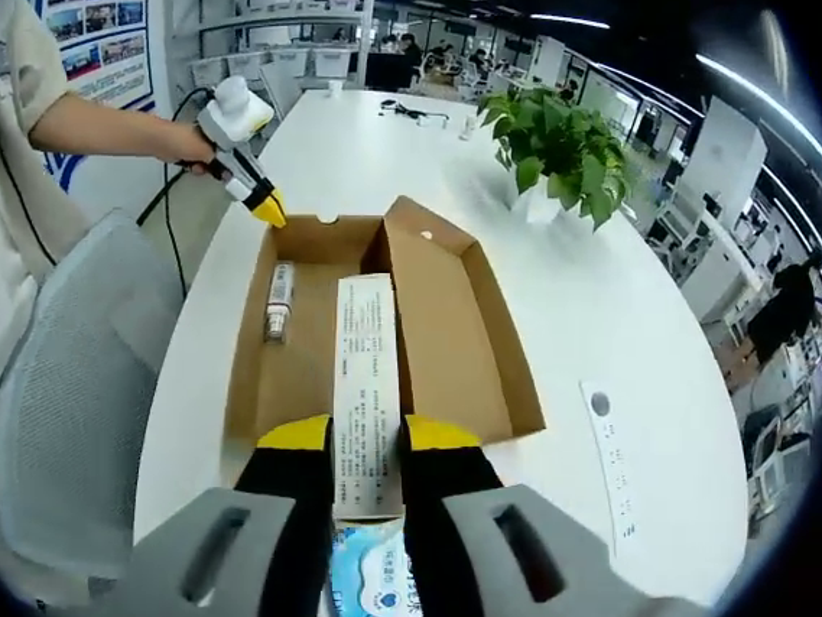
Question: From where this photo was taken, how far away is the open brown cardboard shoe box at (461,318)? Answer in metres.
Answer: The camera sees the open brown cardboard shoe box at (461,318) at a depth of 0.373 m.

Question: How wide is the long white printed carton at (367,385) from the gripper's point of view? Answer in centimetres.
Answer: The long white printed carton at (367,385) is roughly 2.7 cm across.

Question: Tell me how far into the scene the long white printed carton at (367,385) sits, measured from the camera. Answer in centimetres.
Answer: In this image, the depth of the long white printed carton at (367,385) is roughly 12.1 cm.

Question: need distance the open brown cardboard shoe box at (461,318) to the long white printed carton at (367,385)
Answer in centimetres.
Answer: The real-world distance between the open brown cardboard shoe box at (461,318) and the long white printed carton at (367,385) is approximately 27.8 cm.

